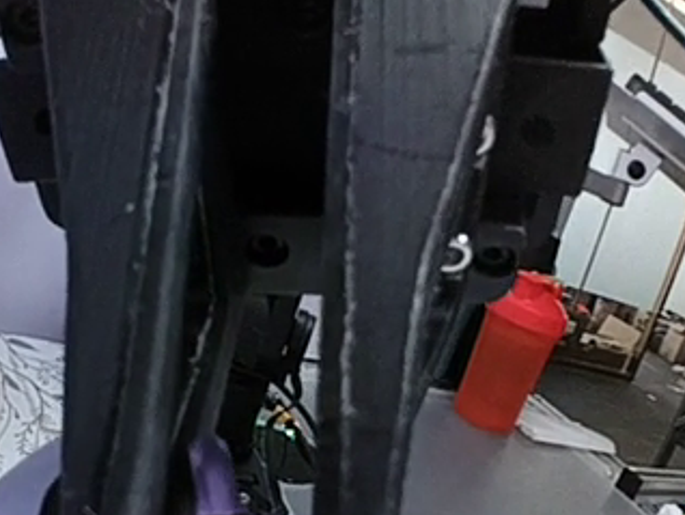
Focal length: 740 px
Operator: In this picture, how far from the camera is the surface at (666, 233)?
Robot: 4.84 meters
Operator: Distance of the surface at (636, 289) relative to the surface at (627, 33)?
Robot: 1.75 meters
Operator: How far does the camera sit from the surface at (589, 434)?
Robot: 0.85 meters
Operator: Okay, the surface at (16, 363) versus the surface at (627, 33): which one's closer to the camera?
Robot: The surface at (16, 363)
